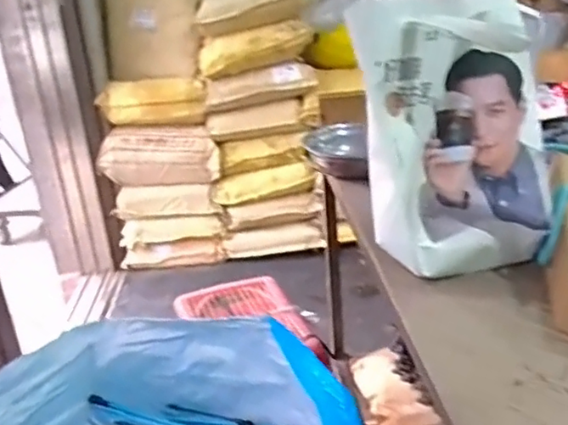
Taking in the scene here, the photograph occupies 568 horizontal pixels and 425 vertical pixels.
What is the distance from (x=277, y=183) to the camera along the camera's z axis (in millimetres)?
2409

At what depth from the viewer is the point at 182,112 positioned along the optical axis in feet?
7.877

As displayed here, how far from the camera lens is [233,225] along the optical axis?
2503mm

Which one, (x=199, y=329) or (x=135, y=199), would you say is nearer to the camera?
(x=199, y=329)

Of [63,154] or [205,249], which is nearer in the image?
[63,154]

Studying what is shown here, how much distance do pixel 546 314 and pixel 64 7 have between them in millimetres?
1928

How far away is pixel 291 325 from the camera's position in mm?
1209

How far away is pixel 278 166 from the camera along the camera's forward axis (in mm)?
2387

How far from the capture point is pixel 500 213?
2.402ft

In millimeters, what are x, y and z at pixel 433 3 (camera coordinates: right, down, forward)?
(176, -245, 703)

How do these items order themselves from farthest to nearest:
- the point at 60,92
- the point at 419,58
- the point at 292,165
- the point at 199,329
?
the point at 292,165 > the point at 60,92 > the point at 419,58 > the point at 199,329

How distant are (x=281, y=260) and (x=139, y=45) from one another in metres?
1.134

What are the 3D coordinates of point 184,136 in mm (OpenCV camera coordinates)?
(-413, -317, 2477)

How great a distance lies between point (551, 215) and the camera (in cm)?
71.7

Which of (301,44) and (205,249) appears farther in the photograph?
(205,249)

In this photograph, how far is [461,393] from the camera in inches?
22.73

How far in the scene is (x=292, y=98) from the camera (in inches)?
91.68

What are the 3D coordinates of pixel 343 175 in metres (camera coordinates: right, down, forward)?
(0.117, -0.074, 1.175)

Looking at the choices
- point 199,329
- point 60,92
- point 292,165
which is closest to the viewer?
point 199,329

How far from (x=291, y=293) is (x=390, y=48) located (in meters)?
1.783

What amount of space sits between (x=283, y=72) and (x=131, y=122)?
62.4 centimetres

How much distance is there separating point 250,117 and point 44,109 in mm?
768

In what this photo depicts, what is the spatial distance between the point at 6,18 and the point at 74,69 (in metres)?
0.271
